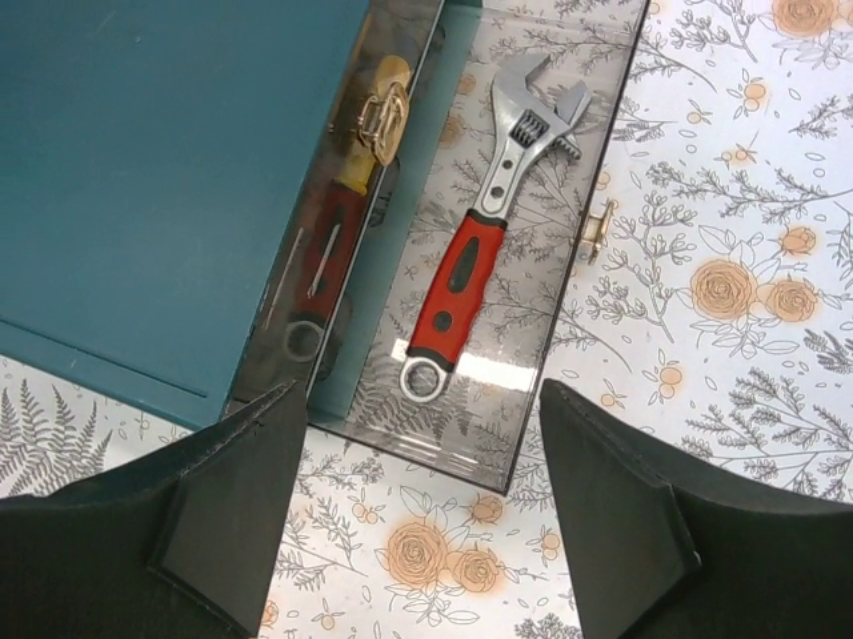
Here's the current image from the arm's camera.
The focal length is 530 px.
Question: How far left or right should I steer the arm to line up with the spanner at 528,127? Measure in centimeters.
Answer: My estimate is 7.0 centimeters to the right.

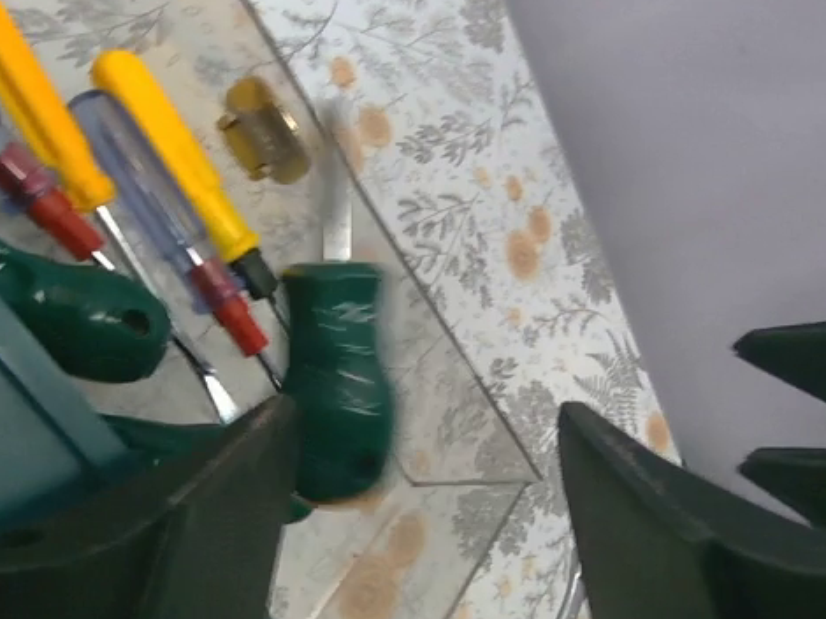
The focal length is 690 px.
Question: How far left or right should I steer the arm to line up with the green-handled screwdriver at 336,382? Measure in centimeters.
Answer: My estimate is 1.9 centimeters to the left.

